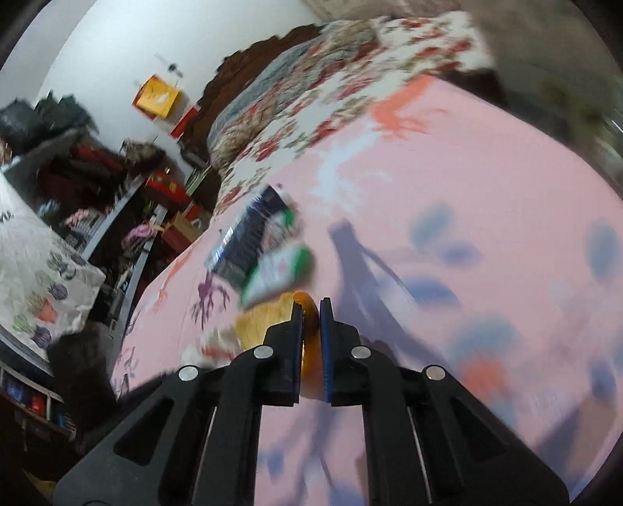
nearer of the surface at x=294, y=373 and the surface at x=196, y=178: the surface at x=294, y=373
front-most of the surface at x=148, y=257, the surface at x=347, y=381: the surface at x=347, y=381
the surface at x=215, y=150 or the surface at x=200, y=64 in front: the surface at x=215, y=150
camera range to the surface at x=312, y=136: 0.63m
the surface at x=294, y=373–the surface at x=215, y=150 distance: 1.48m
